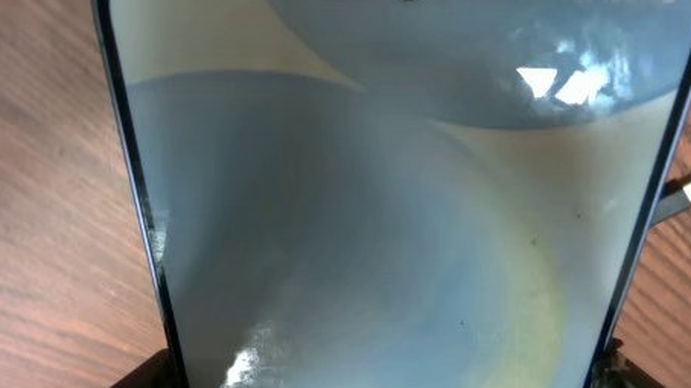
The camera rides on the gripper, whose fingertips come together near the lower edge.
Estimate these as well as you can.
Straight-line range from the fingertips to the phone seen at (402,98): 5.7cm.
